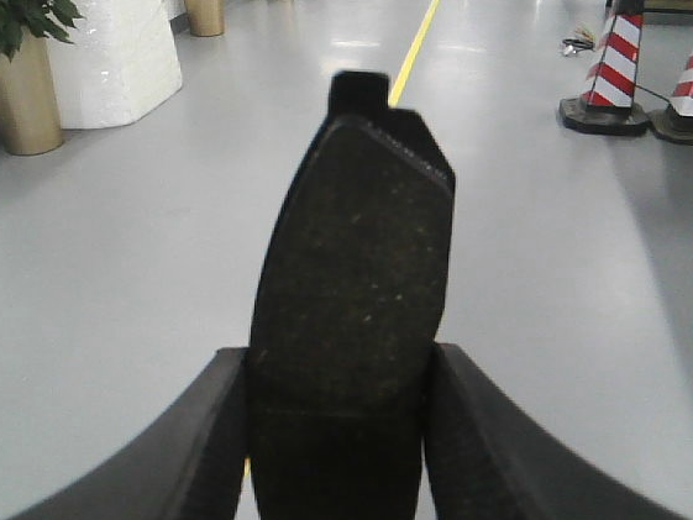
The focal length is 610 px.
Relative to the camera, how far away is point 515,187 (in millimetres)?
2363

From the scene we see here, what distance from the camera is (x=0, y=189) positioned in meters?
2.37

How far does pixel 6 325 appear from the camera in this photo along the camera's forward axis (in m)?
1.70

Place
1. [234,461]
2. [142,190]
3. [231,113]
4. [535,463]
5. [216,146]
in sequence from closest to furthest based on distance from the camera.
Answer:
1. [535,463]
2. [234,461]
3. [142,190]
4. [216,146]
5. [231,113]

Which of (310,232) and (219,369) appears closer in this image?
(219,369)

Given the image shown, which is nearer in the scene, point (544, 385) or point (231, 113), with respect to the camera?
point (544, 385)

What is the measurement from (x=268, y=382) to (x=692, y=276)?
6.710ft

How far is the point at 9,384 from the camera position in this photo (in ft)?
4.97

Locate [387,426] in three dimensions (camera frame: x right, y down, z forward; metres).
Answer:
(0.009, 0.035, 0.131)

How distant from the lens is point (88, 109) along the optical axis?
275.8cm

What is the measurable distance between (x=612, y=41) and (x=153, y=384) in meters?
2.38

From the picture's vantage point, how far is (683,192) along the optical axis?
2313 millimetres

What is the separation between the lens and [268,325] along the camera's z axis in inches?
5.02

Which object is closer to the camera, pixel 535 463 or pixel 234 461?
pixel 535 463

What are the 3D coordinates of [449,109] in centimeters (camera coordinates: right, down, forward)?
(51.8, -76.3, 306.3)

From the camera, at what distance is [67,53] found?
2595 mm

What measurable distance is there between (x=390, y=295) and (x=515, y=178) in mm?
2415

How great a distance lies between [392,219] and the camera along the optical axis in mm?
122

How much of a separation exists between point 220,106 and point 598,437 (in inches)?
94.17

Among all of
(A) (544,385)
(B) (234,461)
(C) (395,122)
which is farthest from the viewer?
(A) (544,385)

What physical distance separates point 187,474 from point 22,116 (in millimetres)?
2838

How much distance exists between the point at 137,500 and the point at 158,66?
3.26 meters

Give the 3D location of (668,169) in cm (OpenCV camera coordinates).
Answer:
(129.3, -36.4, 247.0)
